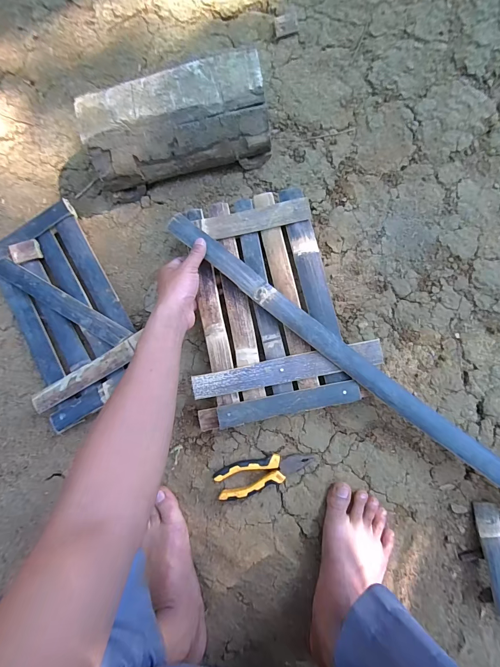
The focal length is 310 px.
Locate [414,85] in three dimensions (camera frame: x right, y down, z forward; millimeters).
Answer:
(282, -425, 537)

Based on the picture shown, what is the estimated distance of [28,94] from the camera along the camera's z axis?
2.053 ft

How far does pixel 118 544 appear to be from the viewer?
0.858ft

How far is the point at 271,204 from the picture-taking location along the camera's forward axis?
1.667 feet

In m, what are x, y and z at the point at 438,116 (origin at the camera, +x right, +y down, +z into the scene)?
(0.316, -0.365, 0.526)

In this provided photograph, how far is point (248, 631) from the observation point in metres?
0.487

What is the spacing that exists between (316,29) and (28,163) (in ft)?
1.959

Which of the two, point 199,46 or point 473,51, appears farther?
point 199,46

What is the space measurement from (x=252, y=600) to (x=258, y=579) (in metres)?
0.033

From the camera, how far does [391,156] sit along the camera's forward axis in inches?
21.08

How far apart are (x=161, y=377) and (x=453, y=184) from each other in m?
0.551

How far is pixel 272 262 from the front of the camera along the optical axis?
49.9 cm

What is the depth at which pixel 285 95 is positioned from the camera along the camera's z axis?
0.566m

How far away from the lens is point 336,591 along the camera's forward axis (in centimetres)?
42.8

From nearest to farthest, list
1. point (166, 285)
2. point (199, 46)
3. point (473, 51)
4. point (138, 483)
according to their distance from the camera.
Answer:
point (138, 483), point (166, 285), point (473, 51), point (199, 46)

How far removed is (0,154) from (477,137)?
87.1 centimetres

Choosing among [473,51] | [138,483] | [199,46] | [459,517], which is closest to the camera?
[138,483]

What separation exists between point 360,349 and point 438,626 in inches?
16.48

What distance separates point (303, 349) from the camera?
47.9cm

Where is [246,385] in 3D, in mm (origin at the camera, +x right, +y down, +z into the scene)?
(-5, 78, 467)

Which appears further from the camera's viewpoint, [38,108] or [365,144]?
[38,108]

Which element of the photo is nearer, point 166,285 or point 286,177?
point 166,285

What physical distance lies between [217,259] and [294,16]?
50.3cm
